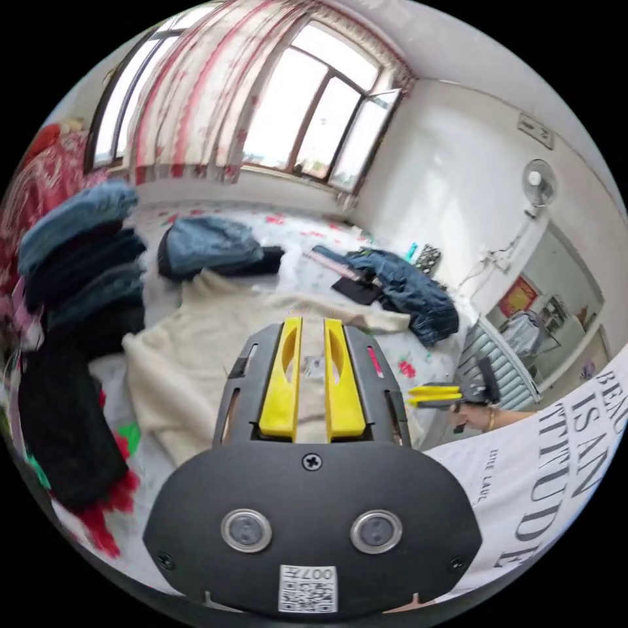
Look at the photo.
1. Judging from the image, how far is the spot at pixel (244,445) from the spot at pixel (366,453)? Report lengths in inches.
about 1.5 in
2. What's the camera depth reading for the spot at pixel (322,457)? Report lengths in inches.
about 1.9 in
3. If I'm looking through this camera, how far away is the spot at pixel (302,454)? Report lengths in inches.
about 1.9 in
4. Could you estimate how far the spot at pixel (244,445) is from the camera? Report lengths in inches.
about 1.9 in
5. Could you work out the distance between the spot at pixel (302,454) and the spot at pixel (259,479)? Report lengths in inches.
about 0.6 in
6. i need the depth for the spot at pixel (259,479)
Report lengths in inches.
about 1.6 in
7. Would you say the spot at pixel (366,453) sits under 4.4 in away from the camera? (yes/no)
yes
